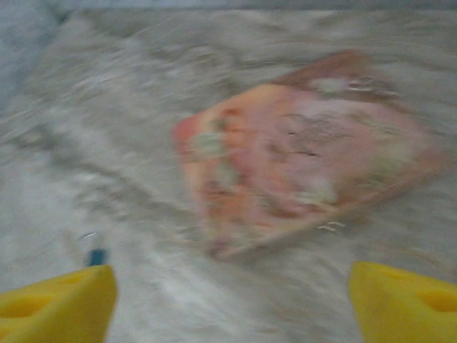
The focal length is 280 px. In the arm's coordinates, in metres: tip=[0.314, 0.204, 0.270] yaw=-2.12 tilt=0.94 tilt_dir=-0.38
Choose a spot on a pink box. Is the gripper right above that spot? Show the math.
Pink box: pixel (300, 150)
Going straight down, the gripper lands at: (286, 303)
Error right in the image: about 0.036 m
Error up in the image: about 0.142 m
Image right, in the arm's axes = (cos(yaw), sin(yaw)) = (cos(-2.12), sin(-2.12)) = (-0.522, -0.853)
Image up, in the arm's axes = (-sin(yaw), cos(yaw)) = (0.853, -0.522)
Move = error right * image right + error up * image up = 0.036 * (-0.522, -0.853) + 0.142 * (0.853, -0.522) = (0.102, -0.105) m
New position = tip + move = (0.314, 0.204) + (0.102, -0.105) = (0.416, 0.099) m
Distance to move = sqrt(0.102^2 + (-0.105)^2) = 0.146 m
Lined up (within 0.02 m)? 0.146 >= 0.02, so no
